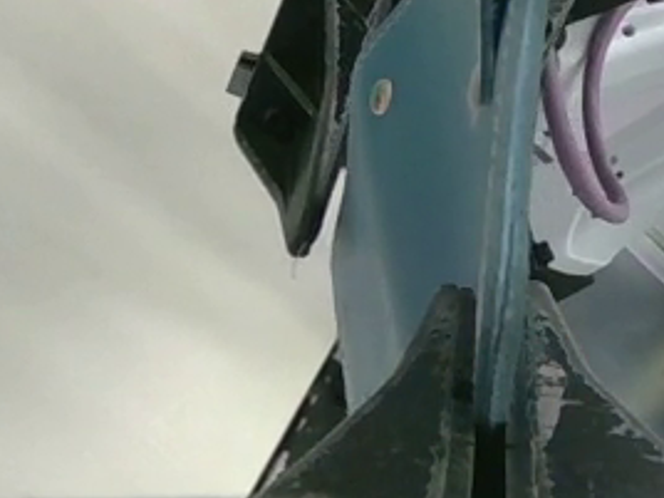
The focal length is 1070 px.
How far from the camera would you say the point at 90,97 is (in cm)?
68.5

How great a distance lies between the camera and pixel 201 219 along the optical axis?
2.280 feet

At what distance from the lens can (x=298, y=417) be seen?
669 millimetres

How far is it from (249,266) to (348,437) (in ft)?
2.000

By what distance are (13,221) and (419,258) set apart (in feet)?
1.639

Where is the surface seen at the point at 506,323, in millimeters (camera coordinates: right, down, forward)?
(19, 8, 116)

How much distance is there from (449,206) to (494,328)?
0.031 metres

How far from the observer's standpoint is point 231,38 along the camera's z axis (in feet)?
2.576

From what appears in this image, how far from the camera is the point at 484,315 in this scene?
120 mm

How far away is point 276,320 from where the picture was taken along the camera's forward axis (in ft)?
2.271

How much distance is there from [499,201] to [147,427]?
1.676ft

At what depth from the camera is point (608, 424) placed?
89mm

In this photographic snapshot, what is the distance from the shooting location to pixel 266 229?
724 millimetres

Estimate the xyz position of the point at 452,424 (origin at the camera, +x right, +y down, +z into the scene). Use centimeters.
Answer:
(1.0, 1.5, 9.2)

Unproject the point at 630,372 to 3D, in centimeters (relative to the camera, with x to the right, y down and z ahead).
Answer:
(25.2, 10.5, 88.7)

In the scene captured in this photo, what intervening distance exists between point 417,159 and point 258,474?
50.4cm

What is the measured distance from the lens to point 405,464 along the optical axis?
8.4cm
